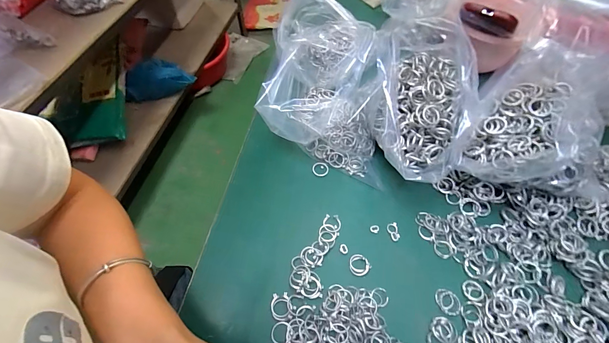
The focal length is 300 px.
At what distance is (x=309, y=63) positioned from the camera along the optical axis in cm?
51.9

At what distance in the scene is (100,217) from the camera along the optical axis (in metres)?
0.288

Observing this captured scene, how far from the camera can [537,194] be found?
1.217 ft

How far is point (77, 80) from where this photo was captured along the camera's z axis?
1.080 metres

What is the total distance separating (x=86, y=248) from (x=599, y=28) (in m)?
0.727

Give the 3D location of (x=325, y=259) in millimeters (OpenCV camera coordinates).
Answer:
(25, 104, 349)

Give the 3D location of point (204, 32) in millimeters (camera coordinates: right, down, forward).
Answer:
(-496, -687, 1475)

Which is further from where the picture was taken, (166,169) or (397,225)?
(166,169)

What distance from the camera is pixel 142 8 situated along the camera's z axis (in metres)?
1.392

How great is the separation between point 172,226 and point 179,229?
1.17 inches

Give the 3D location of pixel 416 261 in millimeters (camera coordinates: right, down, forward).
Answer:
(133, 106, 350)

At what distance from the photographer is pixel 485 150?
1.146ft

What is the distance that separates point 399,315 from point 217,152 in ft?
3.715

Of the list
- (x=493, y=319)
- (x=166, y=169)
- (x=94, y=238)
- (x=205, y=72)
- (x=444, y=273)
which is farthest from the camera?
(x=205, y=72)

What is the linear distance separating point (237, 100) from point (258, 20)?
65.1 cm

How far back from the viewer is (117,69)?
1100 millimetres

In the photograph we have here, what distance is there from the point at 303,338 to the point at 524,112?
1.150ft

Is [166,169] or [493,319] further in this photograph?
[166,169]

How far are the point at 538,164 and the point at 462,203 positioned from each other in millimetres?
93

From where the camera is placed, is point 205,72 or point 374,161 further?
point 205,72

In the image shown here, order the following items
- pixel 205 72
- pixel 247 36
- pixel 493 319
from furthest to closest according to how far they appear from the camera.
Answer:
pixel 247 36 → pixel 205 72 → pixel 493 319

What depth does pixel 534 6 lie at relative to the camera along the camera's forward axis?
435 millimetres

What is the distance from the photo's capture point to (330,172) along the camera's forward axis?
0.418 meters
